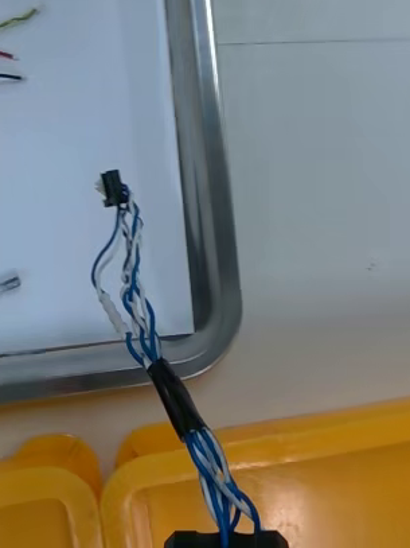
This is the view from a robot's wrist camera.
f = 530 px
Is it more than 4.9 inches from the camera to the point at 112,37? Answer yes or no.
Yes
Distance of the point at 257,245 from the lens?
~13 inches
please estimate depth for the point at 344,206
~13 inches
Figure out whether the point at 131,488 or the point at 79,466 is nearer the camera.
The point at 131,488
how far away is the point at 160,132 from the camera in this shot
~12 inches
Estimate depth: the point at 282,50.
~13 inches
